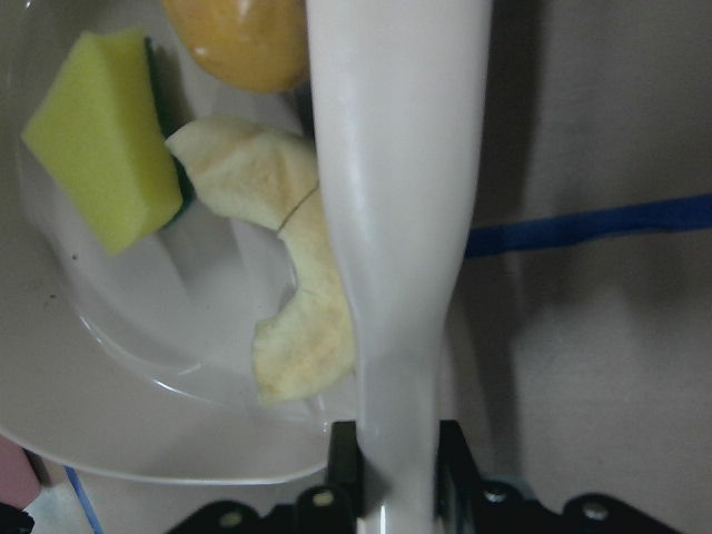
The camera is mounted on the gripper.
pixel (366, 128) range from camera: 11.1 cm.
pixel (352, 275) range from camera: 12.7 cm.
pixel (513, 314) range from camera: 18.0 cm.
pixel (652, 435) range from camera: 17.4 cm.
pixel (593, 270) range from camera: 16.5 cm.
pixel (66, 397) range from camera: 22.1 cm.
